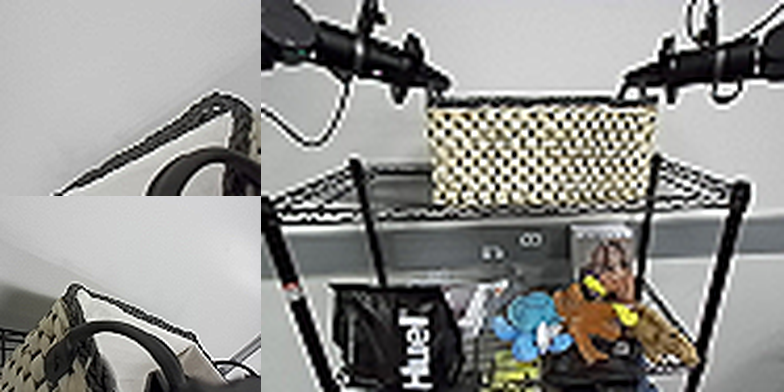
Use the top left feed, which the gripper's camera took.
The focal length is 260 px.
[INFO] shallower of the spot at column 87, row 54 and the spot at column 235, row 4: spot at column 235, row 4
[INFO] distant one of the spot at column 42, row 84, the spot at column 120, row 75: spot at column 42, row 84
[INFO] camera range to the spot at column 185, row 87 (cm): 36.1
[INFO] depth to the spot at column 16, row 1 (cm): 37.8
[INFO] the spot at column 66, row 146 z-depth (cm): 55.0
